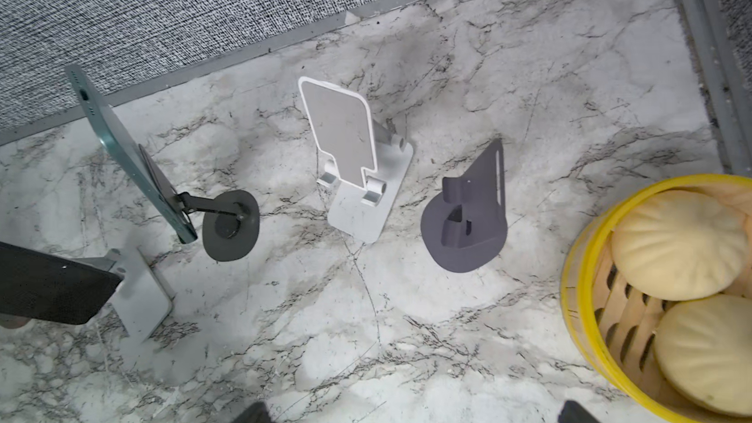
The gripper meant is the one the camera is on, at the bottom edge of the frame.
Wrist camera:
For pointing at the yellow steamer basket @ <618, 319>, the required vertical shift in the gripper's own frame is down.
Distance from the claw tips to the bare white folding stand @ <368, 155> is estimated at 20.6cm.
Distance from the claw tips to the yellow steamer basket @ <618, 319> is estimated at 22.3cm.
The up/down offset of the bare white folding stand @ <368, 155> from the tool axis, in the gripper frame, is 3.6cm up.
